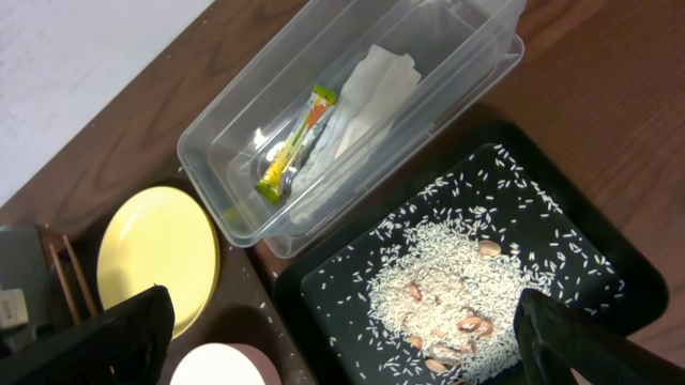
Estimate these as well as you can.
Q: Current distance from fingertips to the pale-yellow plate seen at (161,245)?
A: roughly 41.0 cm
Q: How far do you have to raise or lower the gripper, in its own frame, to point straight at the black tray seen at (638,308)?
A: down: 12.2 cm
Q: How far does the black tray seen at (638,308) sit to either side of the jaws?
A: right: 23.0 cm
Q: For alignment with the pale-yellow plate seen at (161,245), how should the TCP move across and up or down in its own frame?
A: left: 22.7 cm, then down: 17.2 cm
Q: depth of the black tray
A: roughly 26.6 cm
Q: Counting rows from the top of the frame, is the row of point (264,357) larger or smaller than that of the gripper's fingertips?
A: larger
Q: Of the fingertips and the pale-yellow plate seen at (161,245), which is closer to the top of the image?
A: the pale-yellow plate seen at (161,245)
